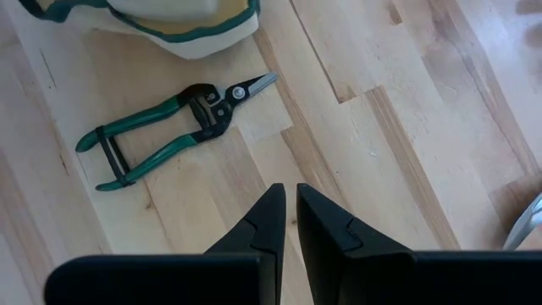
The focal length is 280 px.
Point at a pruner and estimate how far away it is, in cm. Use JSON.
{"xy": [212, 101], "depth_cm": 22.6}
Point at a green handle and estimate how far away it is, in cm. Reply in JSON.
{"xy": [185, 141], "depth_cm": 21.9}
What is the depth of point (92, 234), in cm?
22.1
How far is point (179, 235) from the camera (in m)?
0.23
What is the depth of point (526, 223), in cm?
23.4
